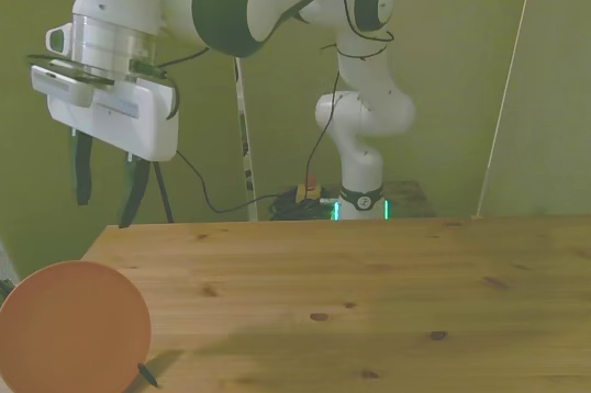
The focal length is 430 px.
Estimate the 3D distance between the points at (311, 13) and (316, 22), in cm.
2.2
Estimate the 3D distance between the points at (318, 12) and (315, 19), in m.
0.02
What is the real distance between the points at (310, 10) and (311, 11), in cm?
0.3
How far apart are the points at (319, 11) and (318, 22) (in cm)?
3.0
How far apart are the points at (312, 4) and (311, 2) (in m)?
0.004
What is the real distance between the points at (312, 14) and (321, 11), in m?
0.02
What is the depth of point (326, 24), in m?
0.81
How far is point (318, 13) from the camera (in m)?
0.79
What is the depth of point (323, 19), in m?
0.80
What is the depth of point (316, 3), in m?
0.78
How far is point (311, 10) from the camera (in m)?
0.79
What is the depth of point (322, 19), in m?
0.80
